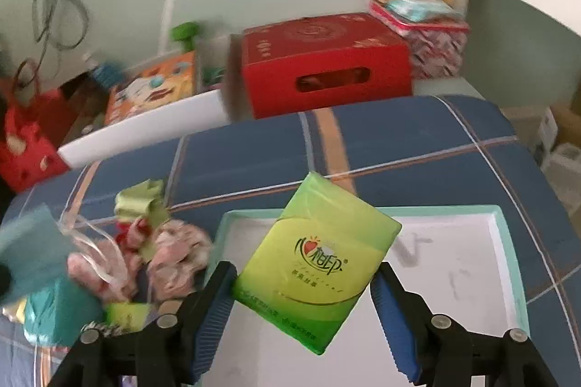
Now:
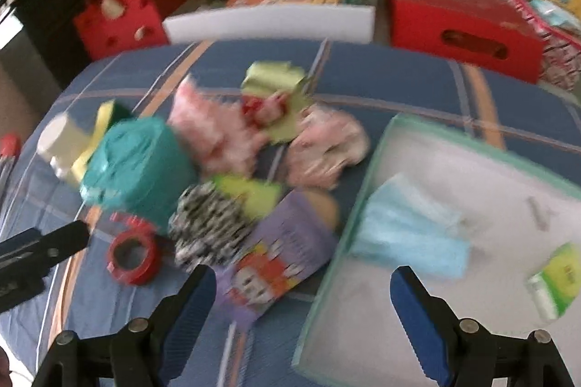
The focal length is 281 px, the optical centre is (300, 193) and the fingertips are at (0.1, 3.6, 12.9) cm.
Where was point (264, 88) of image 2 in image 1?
[130, 214]
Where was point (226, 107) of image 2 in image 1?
[105, 241]
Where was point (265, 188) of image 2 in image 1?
[142, 308]
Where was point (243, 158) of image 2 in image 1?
[121, 287]
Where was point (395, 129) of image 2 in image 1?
[231, 224]
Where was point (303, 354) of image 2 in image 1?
out of view
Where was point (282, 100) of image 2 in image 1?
[142, 224]
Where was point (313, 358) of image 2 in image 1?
out of view
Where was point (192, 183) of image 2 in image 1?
[94, 314]
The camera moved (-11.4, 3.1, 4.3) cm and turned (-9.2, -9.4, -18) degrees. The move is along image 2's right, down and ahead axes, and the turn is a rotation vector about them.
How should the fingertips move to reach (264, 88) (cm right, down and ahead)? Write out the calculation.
Same point in image 1: (130, 214)
Lens distortion: too large to triangulate
Depth ≈ 29.0 cm
Right of the camera ≈ -3.9 cm
Down from the camera ≈ -11.5 cm
Offset = (right, down, depth) − fingertips = (-3.9, -11.5, 29.0) − (0.1, 3.6, 12.9) = (-4.0, -15.1, 16.1) cm
Would closing now pinch that exact spot? no
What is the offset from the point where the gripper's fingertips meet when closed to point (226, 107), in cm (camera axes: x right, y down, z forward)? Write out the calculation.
Same point in image 1: (105, 241)
Lens distortion: too large to triangulate
Depth ≈ 26.0 cm
Right of the camera ≈ -7.3 cm
Down from the camera ≈ -8.5 cm
Offset = (right, down, depth) − fingertips = (-7.3, -8.5, 26.0) − (0.1, 3.6, 12.9) = (-7.4, -12.1, 13.1) cm
Would closing now pinch that exact spot? no
